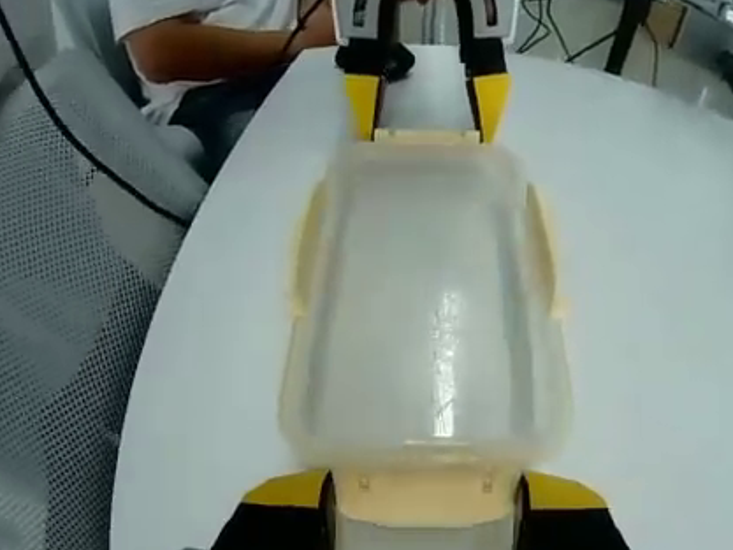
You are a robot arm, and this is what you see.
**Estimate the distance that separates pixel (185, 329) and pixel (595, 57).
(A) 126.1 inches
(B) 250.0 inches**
(A) 126.1 inches

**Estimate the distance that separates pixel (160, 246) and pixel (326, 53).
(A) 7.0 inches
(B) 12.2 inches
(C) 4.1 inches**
(B) 12.2 inches

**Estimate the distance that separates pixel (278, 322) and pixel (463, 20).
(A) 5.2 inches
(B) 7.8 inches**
(B) 7.8 inches

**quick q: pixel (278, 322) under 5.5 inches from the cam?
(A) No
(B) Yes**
(A) No

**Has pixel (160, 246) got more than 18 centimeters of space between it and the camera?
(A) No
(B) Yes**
(B) Yes

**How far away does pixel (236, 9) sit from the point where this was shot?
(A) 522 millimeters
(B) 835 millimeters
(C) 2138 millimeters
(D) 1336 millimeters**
(A) 522 millimeters

